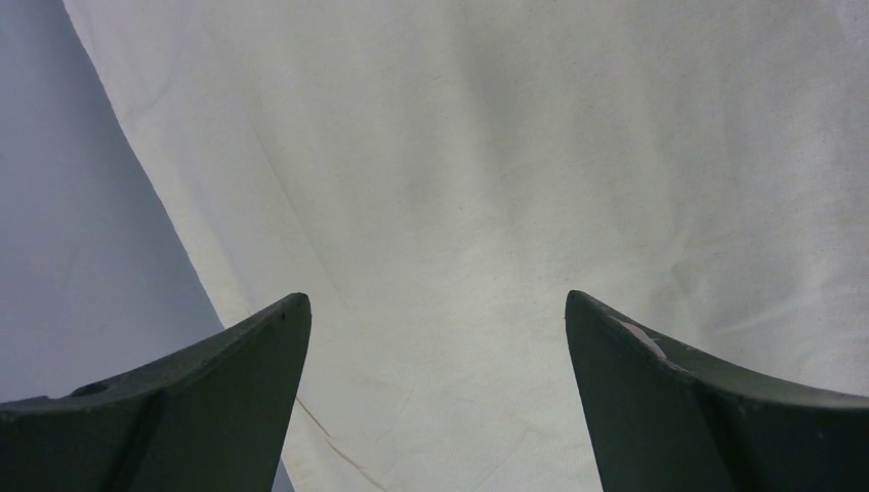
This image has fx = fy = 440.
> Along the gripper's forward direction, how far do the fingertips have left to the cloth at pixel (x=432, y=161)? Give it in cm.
roughly 9.4 cm
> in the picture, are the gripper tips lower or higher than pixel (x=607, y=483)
higher
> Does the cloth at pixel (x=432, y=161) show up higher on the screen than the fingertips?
yes
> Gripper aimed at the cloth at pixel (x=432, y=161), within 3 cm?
yes
